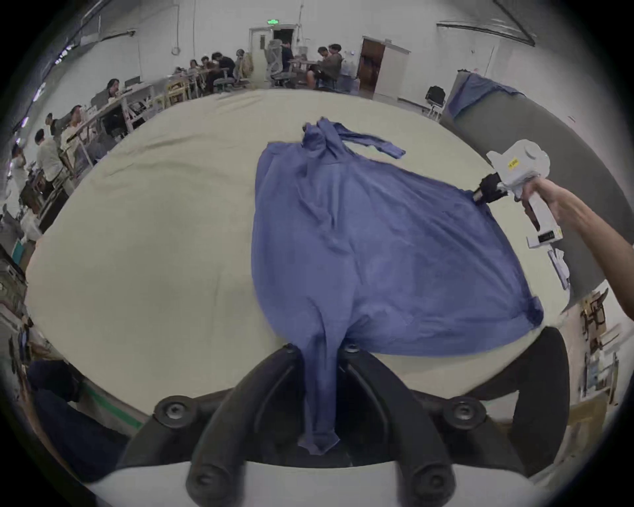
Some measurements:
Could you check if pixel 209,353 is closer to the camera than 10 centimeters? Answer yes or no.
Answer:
No.
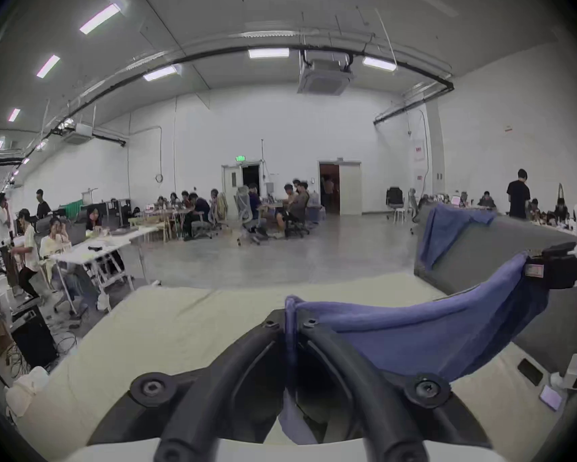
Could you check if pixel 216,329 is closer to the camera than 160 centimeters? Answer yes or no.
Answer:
Yes.
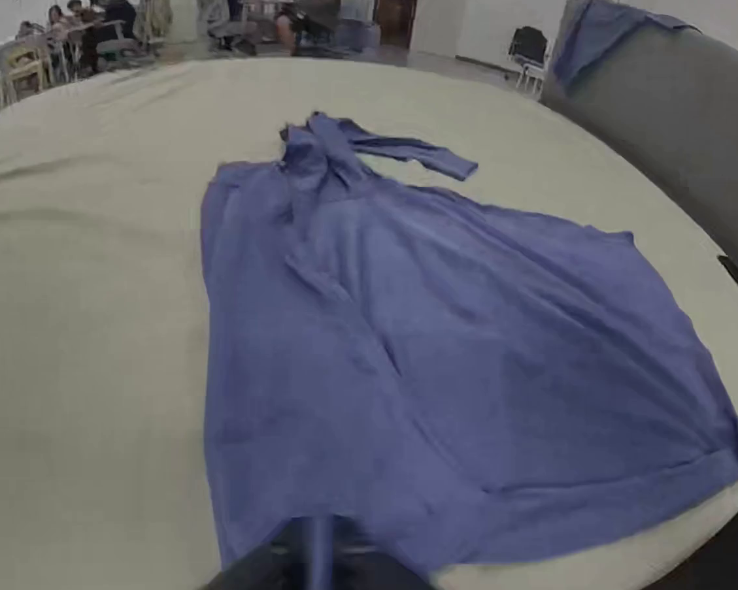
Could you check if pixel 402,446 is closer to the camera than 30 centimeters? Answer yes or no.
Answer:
Yes.
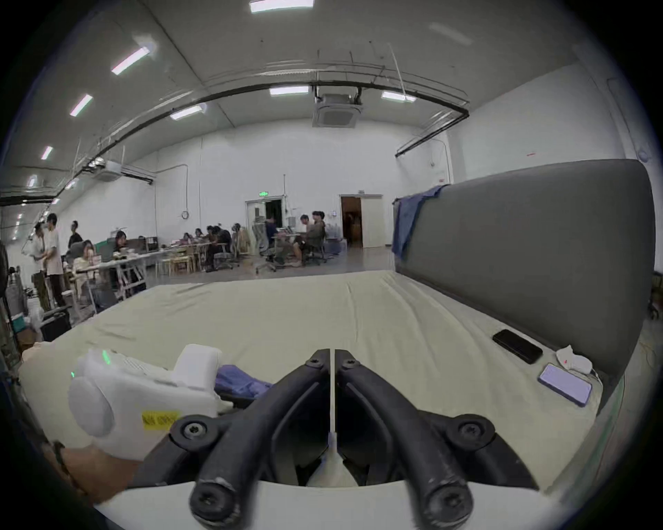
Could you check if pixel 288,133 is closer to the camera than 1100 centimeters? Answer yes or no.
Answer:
Yes.
